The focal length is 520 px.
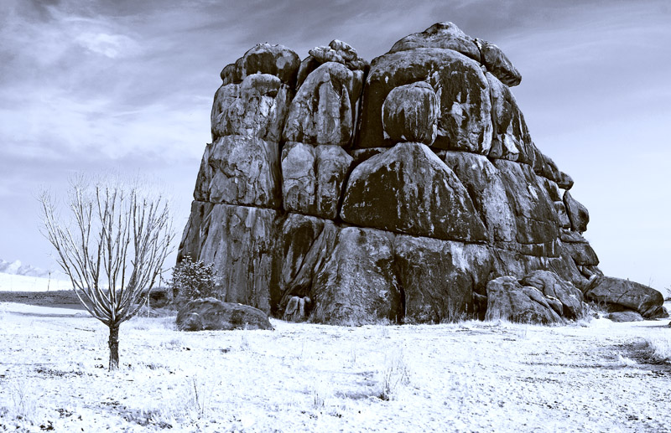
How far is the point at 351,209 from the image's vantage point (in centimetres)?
2505

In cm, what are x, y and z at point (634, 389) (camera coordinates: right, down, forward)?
(510, 296, 894)

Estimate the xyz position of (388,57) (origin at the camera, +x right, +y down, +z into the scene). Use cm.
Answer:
(301, -902, 2967)

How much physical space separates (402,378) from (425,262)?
14742 mm

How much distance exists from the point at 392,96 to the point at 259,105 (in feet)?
24.4

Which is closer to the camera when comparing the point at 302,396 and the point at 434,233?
the point at 302,396

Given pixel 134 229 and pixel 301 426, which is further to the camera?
pixel 134 229

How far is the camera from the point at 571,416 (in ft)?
23.9

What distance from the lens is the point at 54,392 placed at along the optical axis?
24.6ft

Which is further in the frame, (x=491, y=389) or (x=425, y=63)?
(x=425, y=63)

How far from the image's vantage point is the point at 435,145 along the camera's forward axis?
2709 cm

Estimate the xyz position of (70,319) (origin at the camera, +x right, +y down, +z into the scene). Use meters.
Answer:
(-10.42, 4.06, 20.66)

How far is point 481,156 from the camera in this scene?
2755cm

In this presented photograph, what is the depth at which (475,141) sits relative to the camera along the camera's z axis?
27.5 metres

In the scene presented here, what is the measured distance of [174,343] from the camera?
12.7 m

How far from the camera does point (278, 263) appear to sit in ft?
88.7

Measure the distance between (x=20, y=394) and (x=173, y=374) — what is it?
8.60 feet

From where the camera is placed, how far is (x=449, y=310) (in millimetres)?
22922

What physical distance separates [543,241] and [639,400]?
67.7 ft

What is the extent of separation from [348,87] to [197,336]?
17.7 m

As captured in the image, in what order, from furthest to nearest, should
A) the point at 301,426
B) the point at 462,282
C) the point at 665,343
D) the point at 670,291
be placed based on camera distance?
the point at 670,291 > the point at 462,282 > the point at 665,343 > the point at 301,426

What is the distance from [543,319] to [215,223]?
651 inches

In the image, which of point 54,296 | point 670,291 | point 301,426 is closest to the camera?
point 301,426
